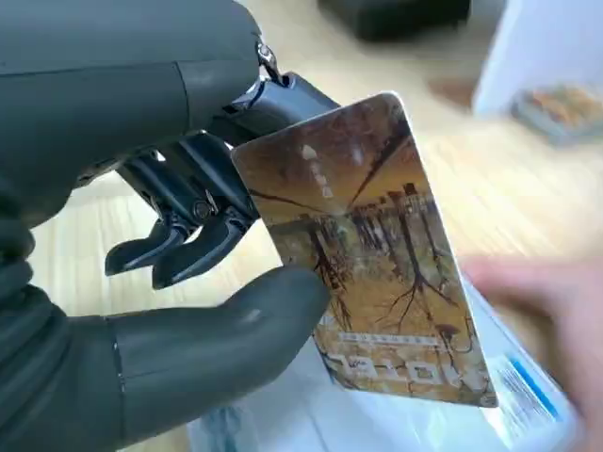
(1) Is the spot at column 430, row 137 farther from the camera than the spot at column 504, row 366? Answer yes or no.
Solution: Yes.
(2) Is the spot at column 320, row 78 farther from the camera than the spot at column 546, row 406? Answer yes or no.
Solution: Yes.
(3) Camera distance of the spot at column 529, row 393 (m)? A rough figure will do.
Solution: Roughly 0.13 meters.
